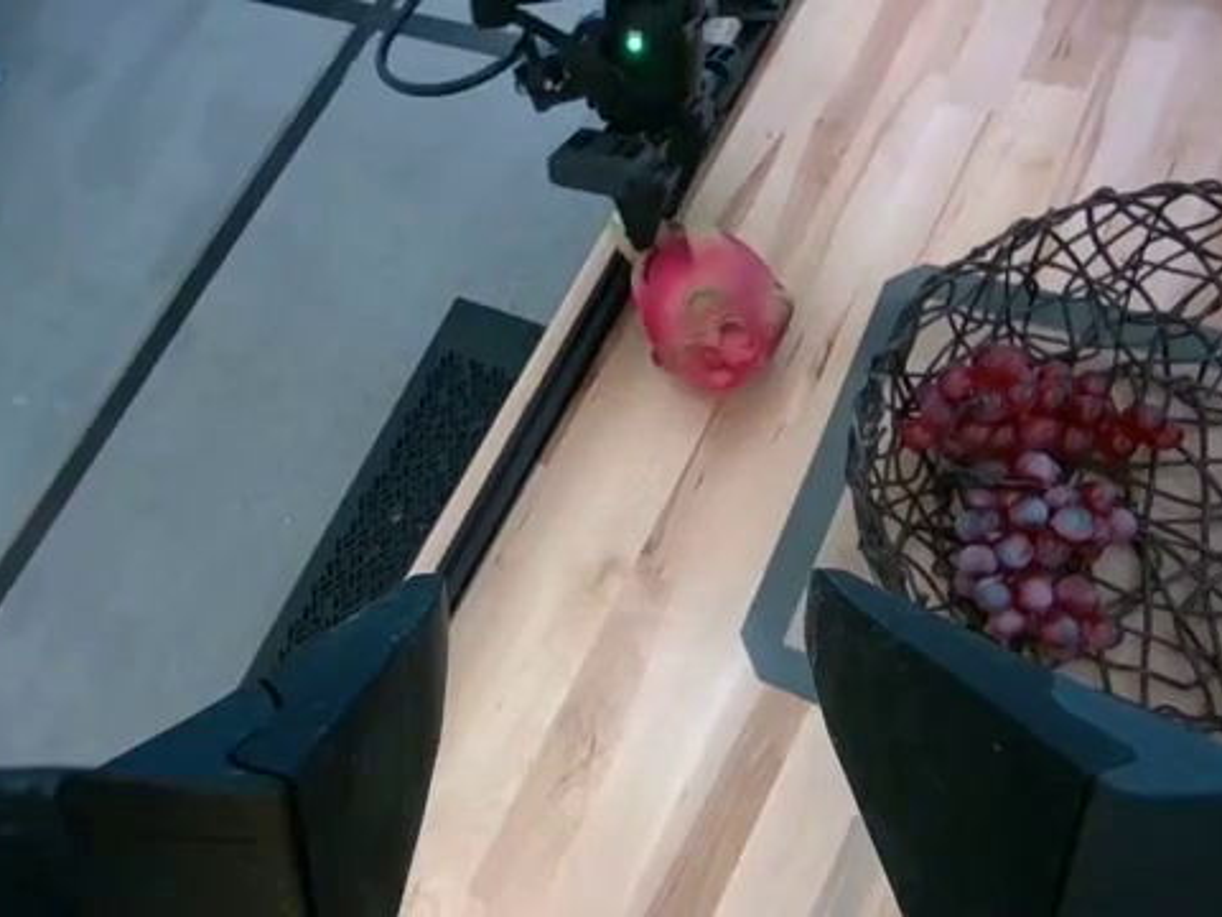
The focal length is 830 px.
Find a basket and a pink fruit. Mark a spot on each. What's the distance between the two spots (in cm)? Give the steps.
Basket: at (1172, 294), depth ≈ 50.3 cm
Pink fruit: at (709, 296), depth ≈ 50.2 cm
Difference in the image plane ≈ 28.7 cm
Depth difference = 50.3 − 50.2 = 0.1 cm
Straight-line distance = √(difference in the image plane² + depth difference²) = √(28.7² + 0.1²) = 28.7 cm
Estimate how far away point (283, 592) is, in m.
1.608
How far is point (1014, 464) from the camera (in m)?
0.449
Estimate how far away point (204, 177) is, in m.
2.138
